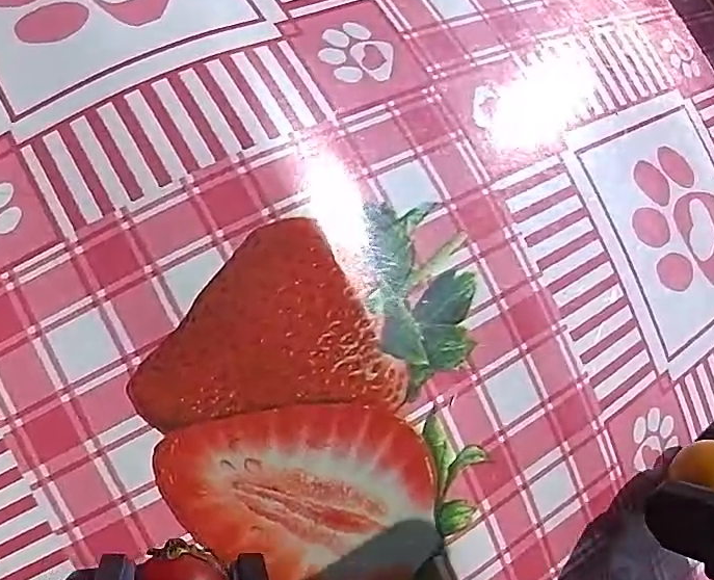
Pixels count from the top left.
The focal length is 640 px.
The z-distance from the camera to the point at x=309, y=508 is 128 mm.
As far as I can tell, the point at x=406, y=265 is 147 mm from the camera.
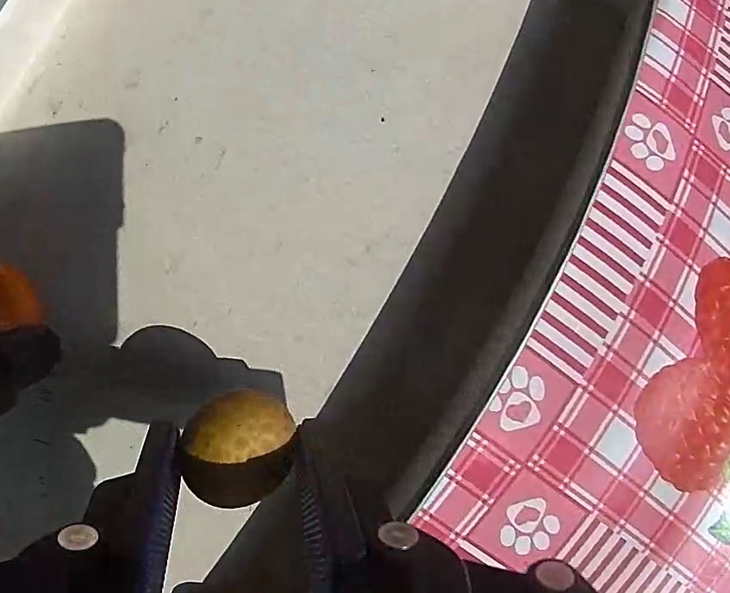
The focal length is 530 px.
The z-distance from the camera to the point at x=233, y=573 is 154 mm.
As far as I can tell, the point at x=161, y=173 is 165 mm from the camera.
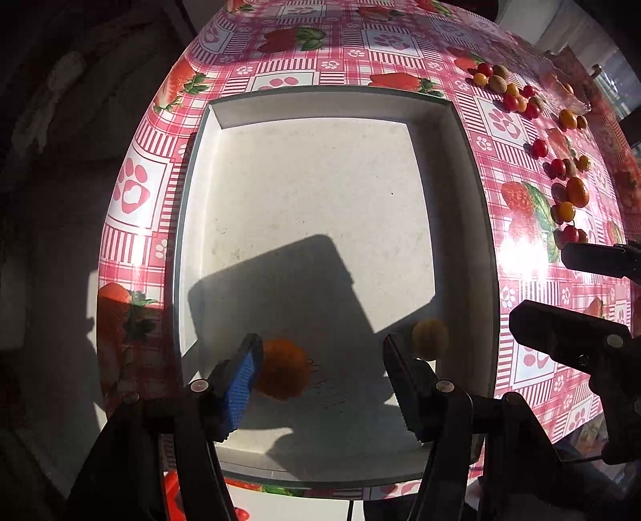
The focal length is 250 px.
The z-distance from the camera to the point at x=164, y=357 is 164 mm.
As far as I can tell, the point at x=308, y=354 is 165 mm from the camera.
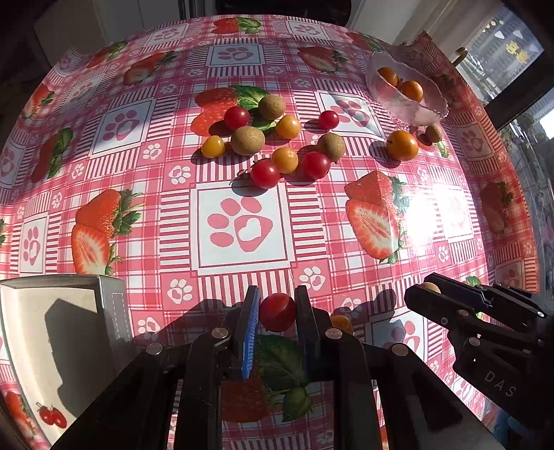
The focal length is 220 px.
The z-distance from the camera to the point at x=126, y=235 is 148 mm.
As far as I can tell, the point at x=302, y=56 is 245 mm from the camera.
